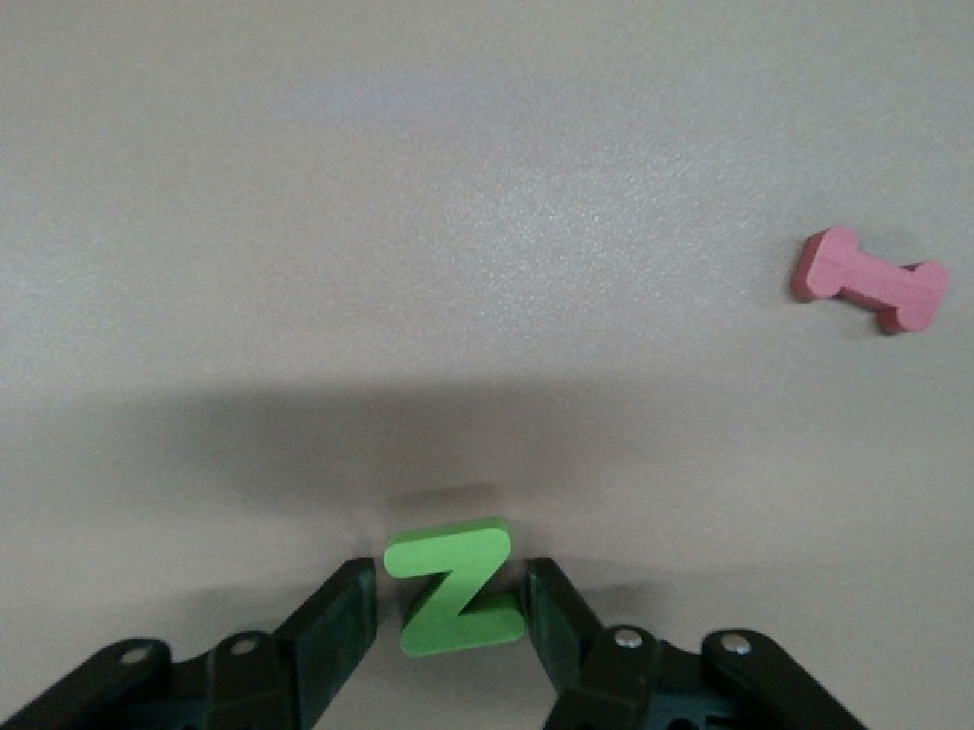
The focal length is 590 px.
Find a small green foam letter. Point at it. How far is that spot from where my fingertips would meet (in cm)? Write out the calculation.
Where the fingertips would meet: pixel (451, 581), depth ≈ 16.4 cm
Small green foam letter: pixel (451, 619), depth ≈ 14.2 cm
Forward = object depth − fingertip depth = 14.2 − 16.4 = -2.2 cm
Right of the fingertips ≈ 0.1 cm
Down from the fingertips ≈ 0.1 cm
Total distance = √(forward² + right² + down²) = √((-2.2)² + 0.1² + 0.1²) = 2.2 cm
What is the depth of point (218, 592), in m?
0.150
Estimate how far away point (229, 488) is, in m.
0.148
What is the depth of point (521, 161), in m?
0.143
